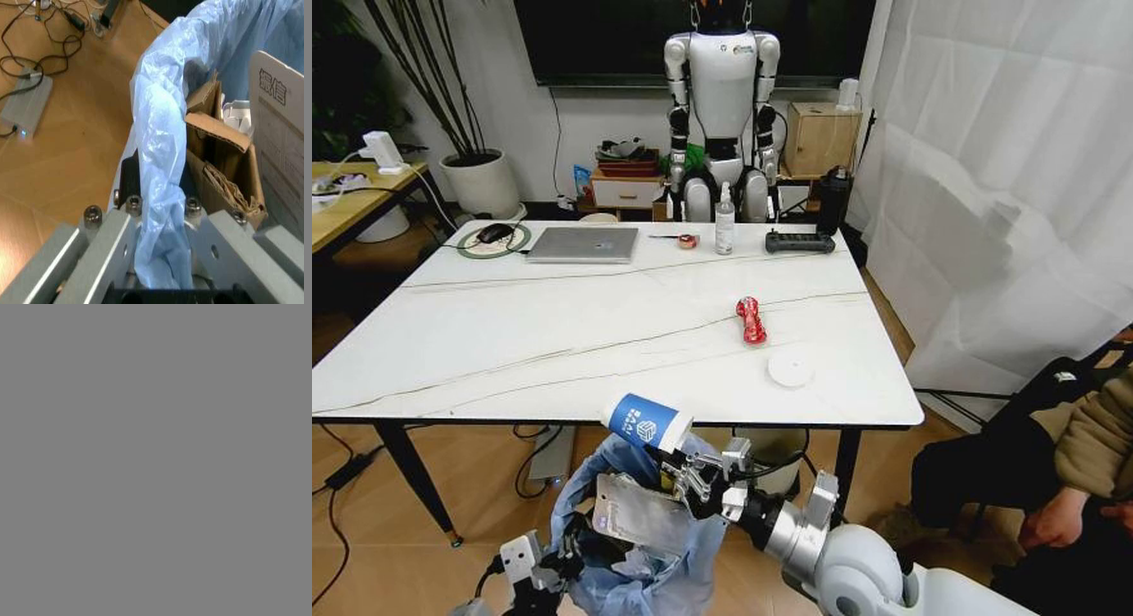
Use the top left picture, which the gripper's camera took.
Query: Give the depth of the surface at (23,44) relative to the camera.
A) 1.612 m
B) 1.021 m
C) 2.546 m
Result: B
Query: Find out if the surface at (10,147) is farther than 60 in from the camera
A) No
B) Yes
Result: A
